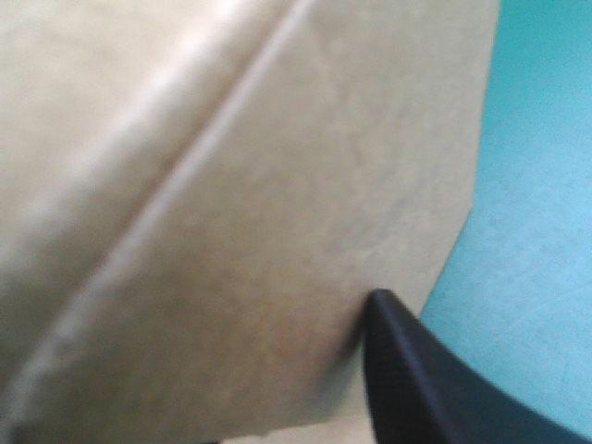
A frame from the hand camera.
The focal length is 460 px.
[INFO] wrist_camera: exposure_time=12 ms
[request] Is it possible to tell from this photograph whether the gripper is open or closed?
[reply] No, it cannot be determined.
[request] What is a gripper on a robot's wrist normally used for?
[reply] Grasping and holding objects.
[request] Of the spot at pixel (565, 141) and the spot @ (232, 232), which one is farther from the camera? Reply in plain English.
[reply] The spot at pixel (565, 141) is more distant.
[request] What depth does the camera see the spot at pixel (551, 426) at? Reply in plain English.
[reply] I'd say 6.4 cm.
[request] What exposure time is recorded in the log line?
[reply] 12 ms
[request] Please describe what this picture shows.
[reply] The picture is a blurred close-up of a tan, creased, paper-like surface in front of a smooth blue-green surface, with a dark, out-of-focus shape at the bottom.
